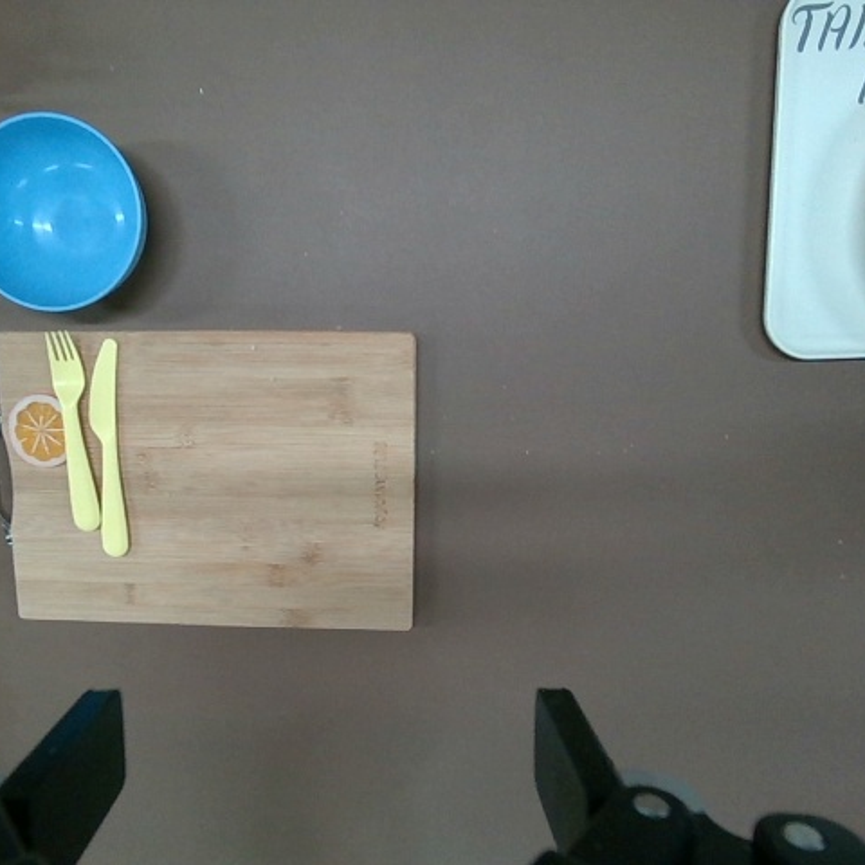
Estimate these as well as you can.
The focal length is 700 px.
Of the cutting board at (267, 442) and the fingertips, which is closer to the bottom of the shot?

the fingertips

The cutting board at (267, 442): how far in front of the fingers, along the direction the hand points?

38.6 cm

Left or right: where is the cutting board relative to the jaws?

left

